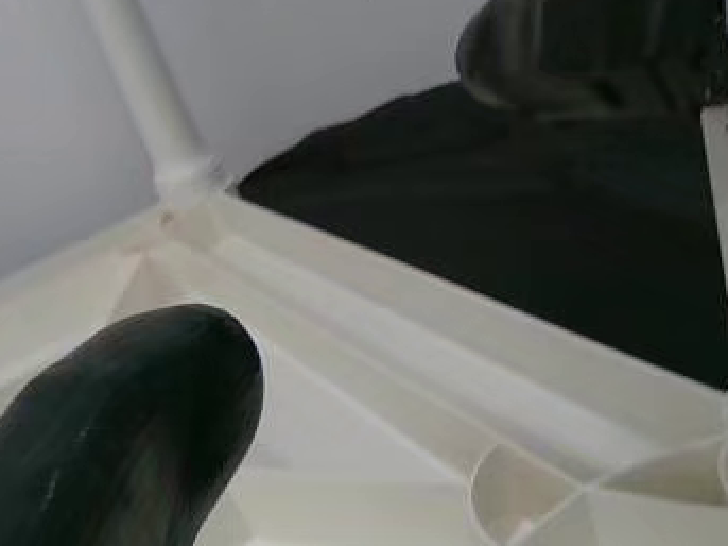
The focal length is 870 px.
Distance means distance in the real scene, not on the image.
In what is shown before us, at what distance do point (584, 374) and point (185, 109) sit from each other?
43.0 centimetres

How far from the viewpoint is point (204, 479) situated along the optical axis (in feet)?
0.287

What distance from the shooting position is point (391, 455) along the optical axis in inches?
13.36

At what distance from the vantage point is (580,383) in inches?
12.47

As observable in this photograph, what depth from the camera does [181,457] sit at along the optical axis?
8.1 cm

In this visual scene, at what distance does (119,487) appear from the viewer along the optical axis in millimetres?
68

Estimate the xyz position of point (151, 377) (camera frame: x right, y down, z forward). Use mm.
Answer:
(-19, 9, 80)

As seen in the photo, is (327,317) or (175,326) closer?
(175,326)

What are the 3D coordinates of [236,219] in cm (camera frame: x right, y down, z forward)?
(-8.7, -3.6, 60.1)

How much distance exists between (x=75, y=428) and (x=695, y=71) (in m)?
0.123

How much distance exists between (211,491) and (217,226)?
20.75 inches

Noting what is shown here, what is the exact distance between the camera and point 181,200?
66.6 cm

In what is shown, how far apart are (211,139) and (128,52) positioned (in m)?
0.087

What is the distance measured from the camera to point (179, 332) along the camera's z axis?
0.297 feet

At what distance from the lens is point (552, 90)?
0.169m

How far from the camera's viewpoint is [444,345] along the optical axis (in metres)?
0.392

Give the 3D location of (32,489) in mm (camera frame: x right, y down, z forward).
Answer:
(-23, 15, 63)

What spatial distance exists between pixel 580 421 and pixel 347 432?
102mm

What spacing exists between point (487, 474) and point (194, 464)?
214mm
